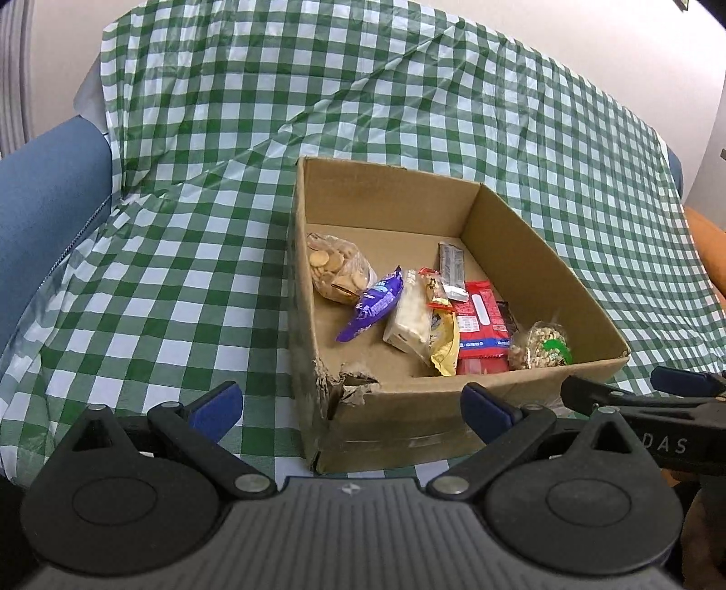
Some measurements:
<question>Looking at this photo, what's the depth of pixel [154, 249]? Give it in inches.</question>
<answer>16.0 inches</answer>
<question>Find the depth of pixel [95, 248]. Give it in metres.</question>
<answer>0.380 metres</answer>
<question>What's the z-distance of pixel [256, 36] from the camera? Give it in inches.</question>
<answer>18.2 inches</answer>
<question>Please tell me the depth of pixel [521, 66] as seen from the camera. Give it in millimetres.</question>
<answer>578 millimetres</answer>
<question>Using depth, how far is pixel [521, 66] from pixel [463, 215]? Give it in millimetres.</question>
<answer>486 millimetres</answer>
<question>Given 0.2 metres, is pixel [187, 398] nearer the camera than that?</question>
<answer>no</answer>
